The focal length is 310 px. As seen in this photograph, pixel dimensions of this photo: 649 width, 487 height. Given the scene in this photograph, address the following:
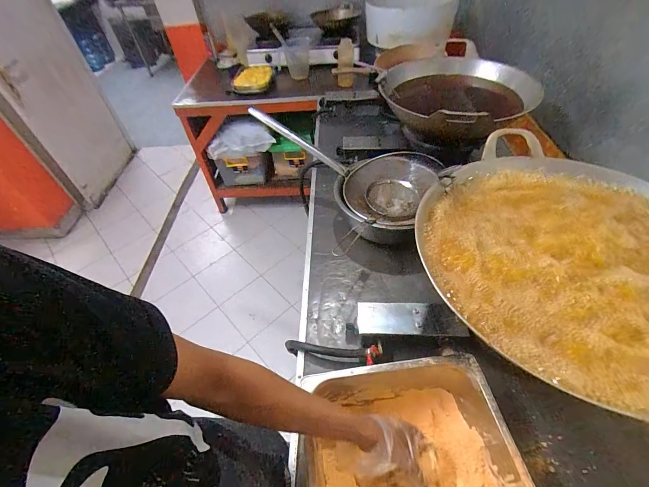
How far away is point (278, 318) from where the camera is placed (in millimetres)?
1717

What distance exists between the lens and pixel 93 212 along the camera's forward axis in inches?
91.38

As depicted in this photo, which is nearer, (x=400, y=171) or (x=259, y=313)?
(x=400, y=171)

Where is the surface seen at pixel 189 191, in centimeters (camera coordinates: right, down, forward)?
(-99.4, -38.4, 231.6)

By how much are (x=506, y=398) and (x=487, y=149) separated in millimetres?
550

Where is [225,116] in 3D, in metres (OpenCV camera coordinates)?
(-0.518, -0.663, 1.646)

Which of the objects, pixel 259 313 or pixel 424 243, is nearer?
pixel 424 243

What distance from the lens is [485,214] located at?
653 mm

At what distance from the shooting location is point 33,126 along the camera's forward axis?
1951 millimetres

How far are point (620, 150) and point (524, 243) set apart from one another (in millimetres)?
702

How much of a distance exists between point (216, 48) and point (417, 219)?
1.942 meters

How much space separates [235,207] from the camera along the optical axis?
226.0 centimetres

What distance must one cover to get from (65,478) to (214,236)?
6.724 ft

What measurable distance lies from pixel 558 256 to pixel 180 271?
1964mm

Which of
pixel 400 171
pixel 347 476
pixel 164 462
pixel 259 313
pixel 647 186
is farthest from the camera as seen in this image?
pixel 259 313

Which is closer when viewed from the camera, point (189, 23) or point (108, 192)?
point (189, 23)

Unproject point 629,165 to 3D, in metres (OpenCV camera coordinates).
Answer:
(0.884, -0.226, 0.911)

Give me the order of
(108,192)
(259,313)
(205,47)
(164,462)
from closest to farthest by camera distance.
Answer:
1. (164,462)
2. (259,313)
3. (205,47)
4. (108,192)

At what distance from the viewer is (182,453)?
0.955 feet

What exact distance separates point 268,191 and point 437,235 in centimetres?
170.7

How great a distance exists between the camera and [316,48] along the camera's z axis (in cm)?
176.9

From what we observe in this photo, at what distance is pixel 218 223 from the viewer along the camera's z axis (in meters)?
2.190

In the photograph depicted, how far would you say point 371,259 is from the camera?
3.032 ft
